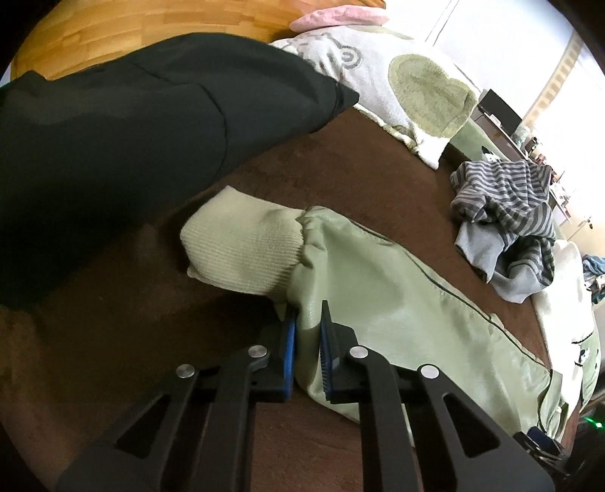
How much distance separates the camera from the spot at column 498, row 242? about 26.9 centimeters
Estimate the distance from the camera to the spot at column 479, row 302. about 23.6 centimeters
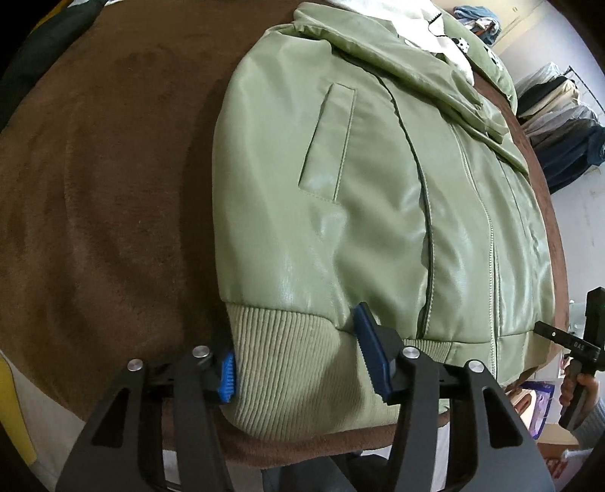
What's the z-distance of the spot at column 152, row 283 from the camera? about 10.6 centimeters
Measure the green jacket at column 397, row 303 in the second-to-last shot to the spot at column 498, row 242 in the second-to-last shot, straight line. about 27.5 centimeters
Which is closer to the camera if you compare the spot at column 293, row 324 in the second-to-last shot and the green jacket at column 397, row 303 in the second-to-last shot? the spot at column 293, row 324 in the second-to-last shot
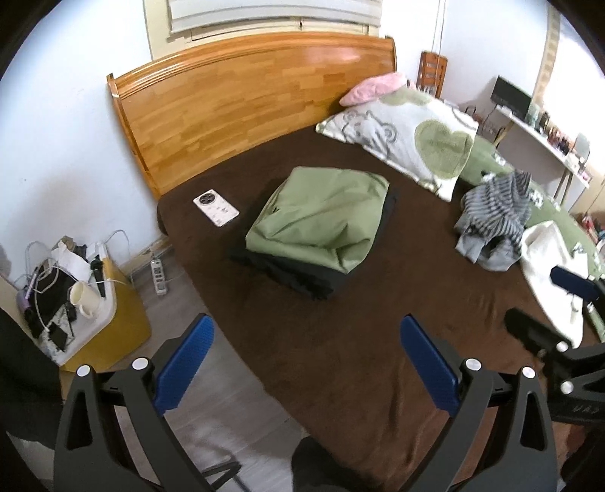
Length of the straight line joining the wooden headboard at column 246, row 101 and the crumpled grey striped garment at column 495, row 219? about 96.1 centimeters
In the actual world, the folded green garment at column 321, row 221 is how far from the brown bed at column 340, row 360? about 28.5 centimeters
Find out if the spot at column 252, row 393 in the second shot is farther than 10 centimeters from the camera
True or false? false
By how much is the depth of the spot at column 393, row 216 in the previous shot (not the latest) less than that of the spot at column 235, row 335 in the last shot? 32.3 centimeters
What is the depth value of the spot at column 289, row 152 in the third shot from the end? about 24.7 centimeters
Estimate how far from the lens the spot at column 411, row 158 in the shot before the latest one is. about 15.6 centimeters
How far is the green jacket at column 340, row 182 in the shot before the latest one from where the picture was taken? about 14.3 centimeters
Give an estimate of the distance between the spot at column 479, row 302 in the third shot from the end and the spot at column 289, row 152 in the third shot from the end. about 30.5 centimeters
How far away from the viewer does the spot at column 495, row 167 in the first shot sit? about 38.2 centimeters
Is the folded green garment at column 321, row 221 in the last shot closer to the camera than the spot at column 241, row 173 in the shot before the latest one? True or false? false
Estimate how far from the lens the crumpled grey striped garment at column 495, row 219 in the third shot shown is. about 55.5 centimeters
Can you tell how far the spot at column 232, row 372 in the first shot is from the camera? about 6.2 centimeters
